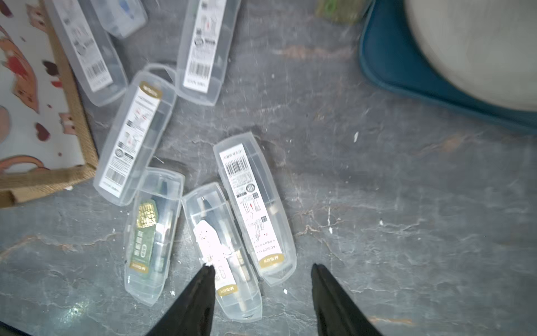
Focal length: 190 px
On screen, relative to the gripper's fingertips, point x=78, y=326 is lower.
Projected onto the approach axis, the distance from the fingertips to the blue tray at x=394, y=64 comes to 0.13 m.
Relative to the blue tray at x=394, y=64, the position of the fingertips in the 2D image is lower.
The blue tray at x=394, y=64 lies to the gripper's right.
